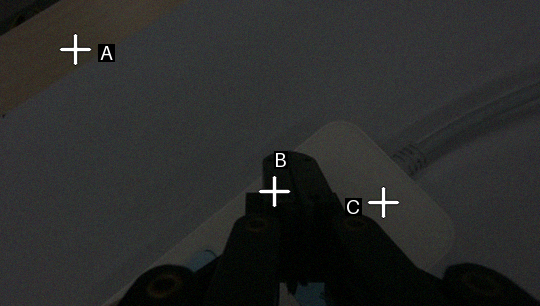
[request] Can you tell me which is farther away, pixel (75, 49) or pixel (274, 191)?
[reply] pixel (75, 49)
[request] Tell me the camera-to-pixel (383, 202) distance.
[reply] 12.4 cm
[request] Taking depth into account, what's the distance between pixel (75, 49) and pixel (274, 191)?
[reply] 24.1 cm
